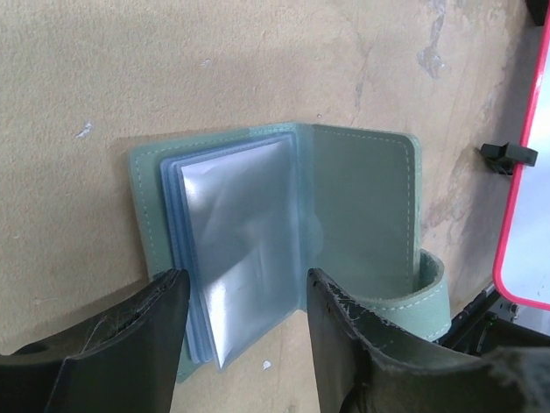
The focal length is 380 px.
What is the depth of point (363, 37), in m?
0.210
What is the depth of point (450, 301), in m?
0.365
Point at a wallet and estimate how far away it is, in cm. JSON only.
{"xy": [275, 201], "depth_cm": 18.3}
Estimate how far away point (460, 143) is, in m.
0.312
